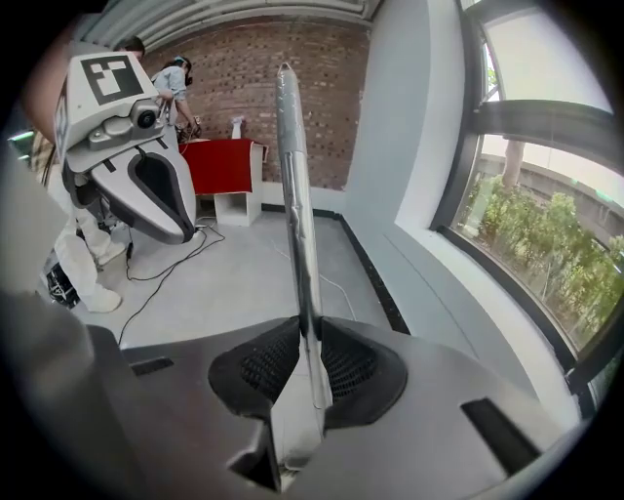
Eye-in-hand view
> Is point (345, 156) less than 0.7 m from the camera? Write 1 for yes and 0 for no.
0
> Which has the larger depth value, point (327, 177) or point (240, 214)?
Point (327, 177).
> Find the distance between point (229, 298) and the camera.
~0.63 m.
